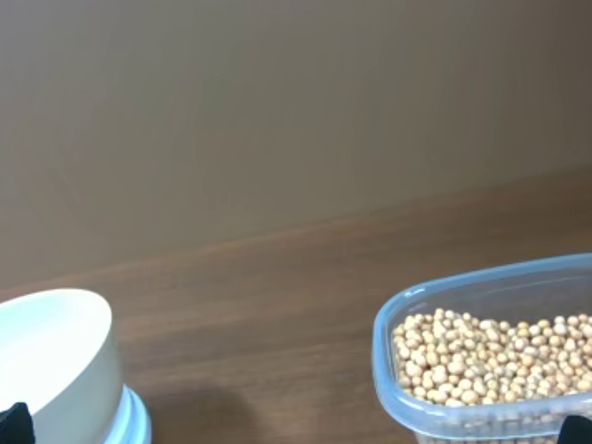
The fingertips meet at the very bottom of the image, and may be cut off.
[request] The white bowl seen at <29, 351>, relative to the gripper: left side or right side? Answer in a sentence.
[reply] The side of the gripper that the white bowl seen at <29, 351> is on is the left.
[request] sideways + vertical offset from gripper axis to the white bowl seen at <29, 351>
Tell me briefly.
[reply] It's 0.197 m to the left and 0.165 m down.
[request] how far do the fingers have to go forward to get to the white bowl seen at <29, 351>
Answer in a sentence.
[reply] Ignoring sideways offset, the white bowl seen at <29, 351> is ahead of the fingertips along the gripper's axis by 0.250 m.
